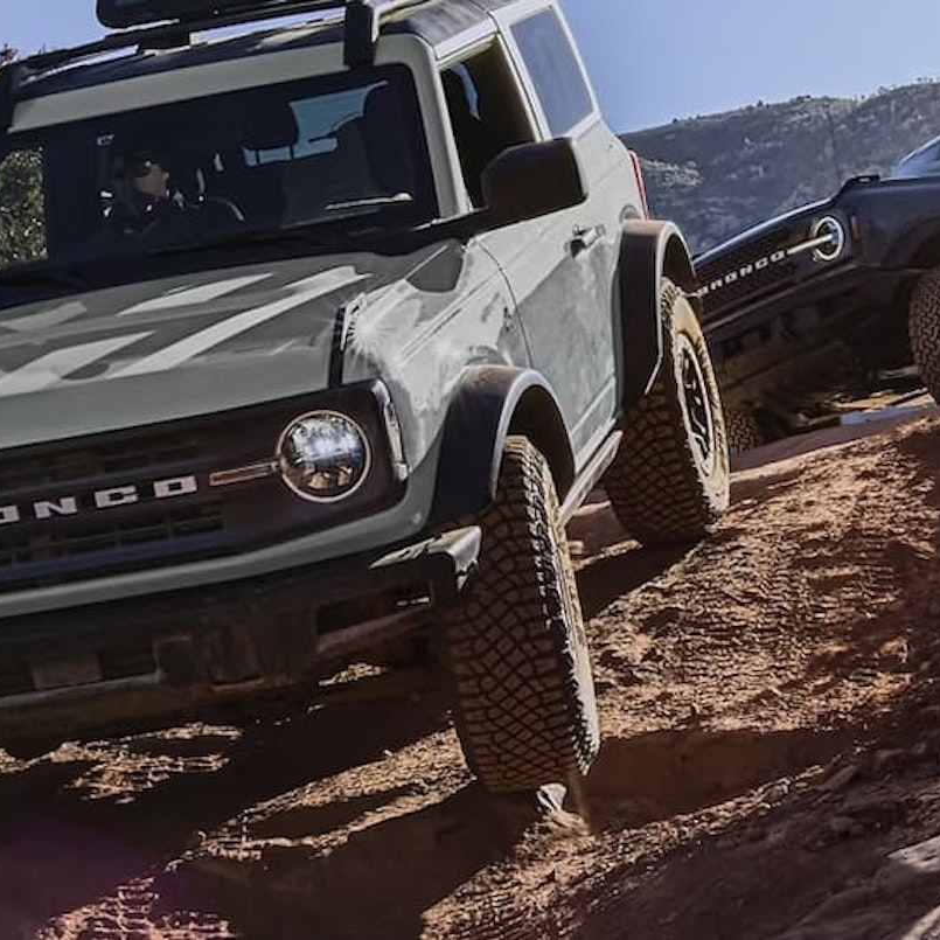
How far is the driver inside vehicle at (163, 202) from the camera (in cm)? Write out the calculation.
Endpoints: (113, 190), (244, 218)
Actual span: about 36.6 cm
Apparent span = sqrt((244 - 113)^2 + (218 - 190)^2) = 134 px
Focal length: about 2330 px
Depth = focal length * actual span / apparent span = 2330 * 36.6 / 134 = 636.4 cm
